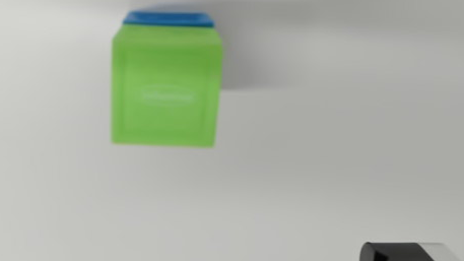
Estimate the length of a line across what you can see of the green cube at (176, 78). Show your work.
Real size ≈ 5.3 cm
Endpoints: (112, 76), (220, 80)
Apparent size = √((220 - 112)² + (80 - 76)²) = 108 px
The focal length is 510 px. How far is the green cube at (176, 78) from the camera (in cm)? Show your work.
Depth = focal length · real size / apparent size = 510 · 5.3 / 108 = 25.0 cm
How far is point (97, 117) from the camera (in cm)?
36.8
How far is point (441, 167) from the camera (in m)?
0.376
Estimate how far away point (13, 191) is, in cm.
38.7
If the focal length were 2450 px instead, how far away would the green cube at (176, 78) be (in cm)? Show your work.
Depth = focal length · real size / apparent size = 2450 · 5.3 / 108 = 120.2 cm
